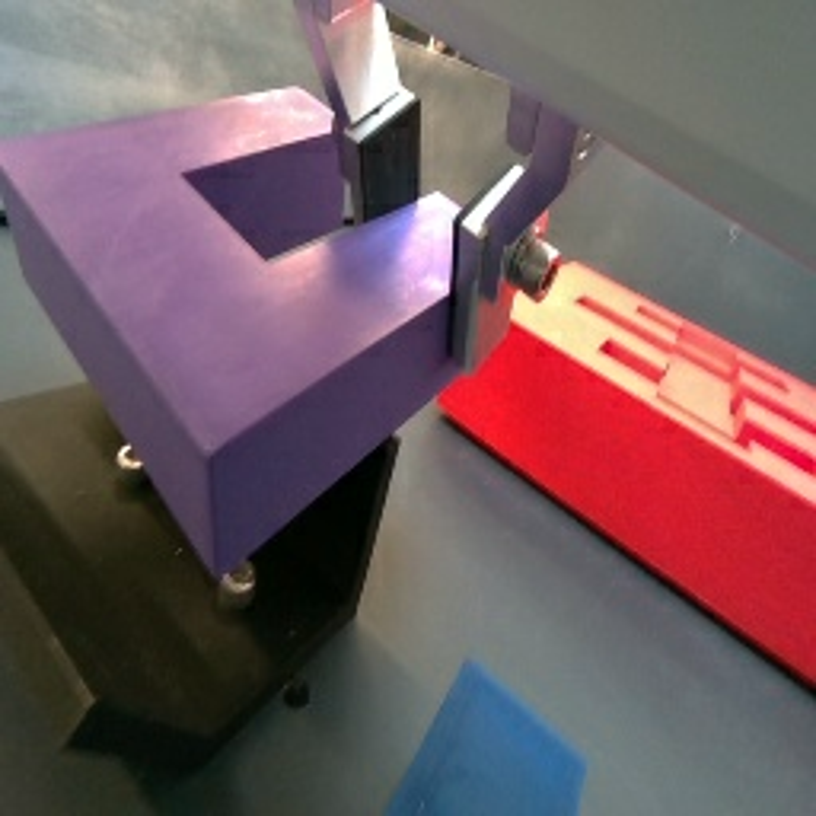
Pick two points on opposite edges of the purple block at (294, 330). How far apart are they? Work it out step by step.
True size: about 9.8 cm
Endpoints: (161, 116), (368, 449)
Size in pixels = sqrt((368 - 161)^2 + (449 - 116)^2) = 392 px
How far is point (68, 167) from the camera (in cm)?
12.4
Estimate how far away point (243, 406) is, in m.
0.09
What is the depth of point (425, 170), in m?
0.57
